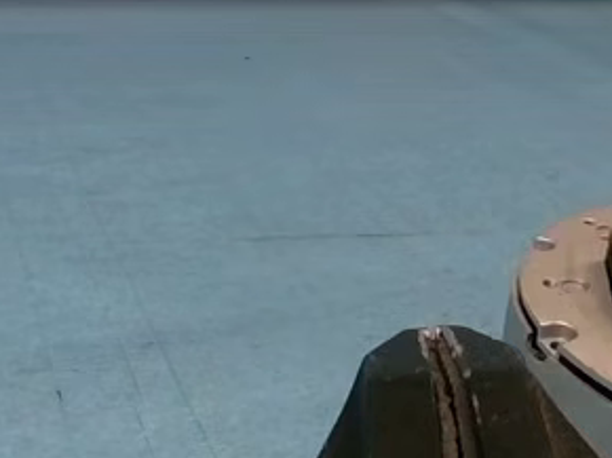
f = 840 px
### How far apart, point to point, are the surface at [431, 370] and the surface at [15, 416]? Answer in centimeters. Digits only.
12.8

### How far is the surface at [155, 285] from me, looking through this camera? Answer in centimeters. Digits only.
23.3

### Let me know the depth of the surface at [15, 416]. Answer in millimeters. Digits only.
182

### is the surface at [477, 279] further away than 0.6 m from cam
no

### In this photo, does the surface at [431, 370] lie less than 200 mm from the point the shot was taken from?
yes

